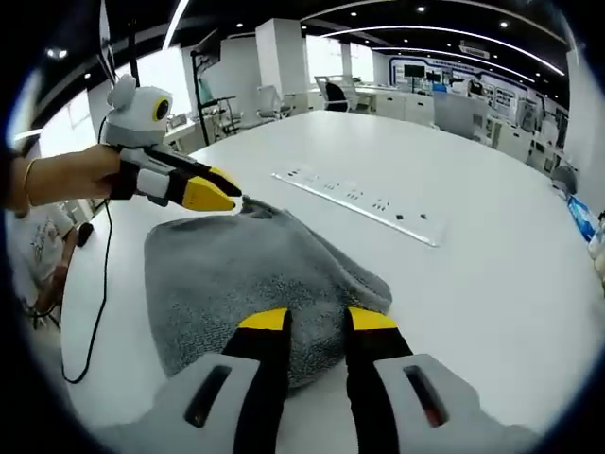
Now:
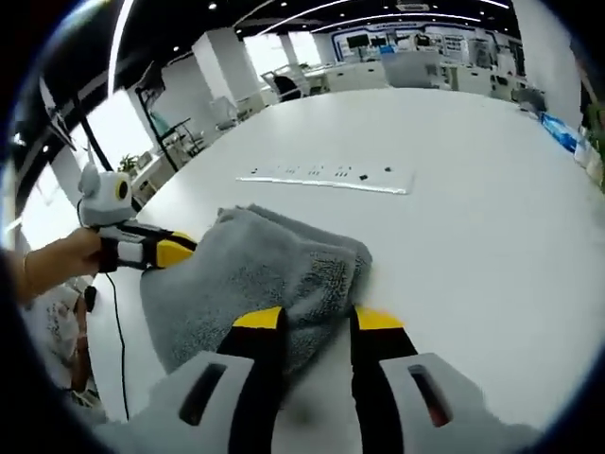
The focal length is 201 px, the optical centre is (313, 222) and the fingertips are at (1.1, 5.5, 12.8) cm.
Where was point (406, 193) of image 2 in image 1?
[435, 246]
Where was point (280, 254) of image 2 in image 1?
[313, 273]
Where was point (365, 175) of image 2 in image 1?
[401, 215]
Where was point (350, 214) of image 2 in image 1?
[379, 251]
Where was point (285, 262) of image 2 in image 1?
[317, 283]
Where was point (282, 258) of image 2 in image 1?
[314, 278]
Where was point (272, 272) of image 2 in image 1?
[306, 292]
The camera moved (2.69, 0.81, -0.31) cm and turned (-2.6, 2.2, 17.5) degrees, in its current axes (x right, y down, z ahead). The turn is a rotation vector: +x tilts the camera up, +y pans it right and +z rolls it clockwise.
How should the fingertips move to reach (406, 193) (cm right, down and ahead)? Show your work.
Match in image 1: (435, 246)
Lens distortion: too large to triangulate
Depth ≈ 20.0 cm
Right of the camera ≈ 10.0 cm
Down from the camera ≈ -3.2 cm
Offset = (right, down, depth) - fingertips = (10.0, -3.2, 20.0) - (1.1, 5.5, 12.8) = (8.9, -8.7, 7.2) cm
Would the fingertips close on that exact spot? no
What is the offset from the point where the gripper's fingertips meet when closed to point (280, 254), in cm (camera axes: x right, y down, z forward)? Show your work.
Match in image 1: (313, 273)
Lens distortion: small
With the camera's turn undone = (313, 273) rotated by (2.6, -2.2, -17.5) degrees = (319, 262)
Parallax in x = 319 - 280 = 39 px
Pixels from centre = 319 - 313 = 6 px
Depth = (focal length × move right - pixels from centre × move ahead) / parallax = (201 × 2.69 - 6 × (-0.31)) / 39 = (540.69 - (-1.86)) / 39 = 542.55 / 39 = 13.9 cm
Right of the camera = (x - centre x) × depth / focal length = (280 - 313) × 13.9 / 201 = -2.3 cm
Down from the camera = (y - centre y) × depth / focal length = (254 - 222) × 13.9 / 201 = 2.2 cm
Offset = (right, down, depth) - fingertips = (-2.3, 2.2, 13.9) - (1.1, 5.5, 12.8) = (-3.4, -3.3, 1.1) cm
Would the fingertips close on that exact spot? no
